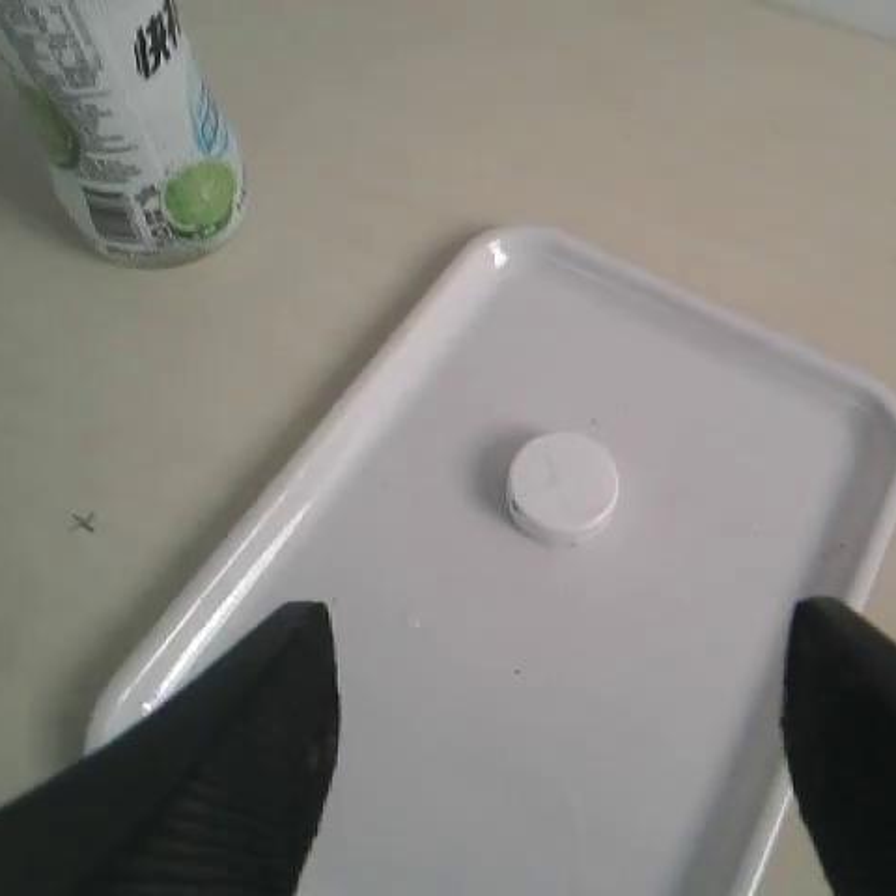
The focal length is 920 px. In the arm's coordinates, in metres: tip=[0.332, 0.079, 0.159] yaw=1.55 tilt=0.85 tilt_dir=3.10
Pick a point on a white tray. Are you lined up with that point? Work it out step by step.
White tray: at (559, 714)
Spot straight below the gripper: (526, 810)
Offset right in the image ≈ 0.010 m
Offset up in the image ≈ 0.029 m
Image right, in the arm's axes = (cos(yaw), sin(yaw)) = (cos(1.55), sin(1.55)) = (0.021, 1.000)
Image up, in the arm's axes = (-sin(yaw), cos(yaw)) = (-1.000, 0.021)
Move = offset right * image right + offset up * image up = 0.010 * (0.021, 1.000) + 0.029 * (-1.000, 0.021) = (-0.029, 0.011) m
New position = tip + move = (0.332, 0.079) + (-0.029, 0.011) = (0.303, 0.090) m
Length of the move = sqrt((-0.029)^2 + 0.011^2) = 0.031 m
Lined up (within 0.02 m)? 0.031 >= 0.02, so no
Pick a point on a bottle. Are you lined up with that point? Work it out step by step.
Bottle: at (142, 157)
Spot straight below the gripper: (526, 810)
Offset right in the image ≈ -0.143 m
Offset up in the image ≈ 0.210 m
Image right, in the arm's axes = (cos(yaw), sin(yaw)) = (cos(1.55), sin(1.55)) = (0.021, 1.000)
Image up, in the arm's axes = (-sin(yaw), cos(yaw)) = (-1.000, 0.021)
Move = offset right * image right + offset up * image up = -0.143 * (0.021, 1.000) + 0.210 * (-1.000, 0.021) = (-0.213, -0.139) m
New position = tip + move = (0.332, 0.079) + (-0.213, -0.139) = (0.119, -0.060) m
Length of the move = sqrt((-0.213)^2 + (-0.139)^2) = 0.254 m
Lined up (within 0.02 m)? 0.254 >= 0.02, so no
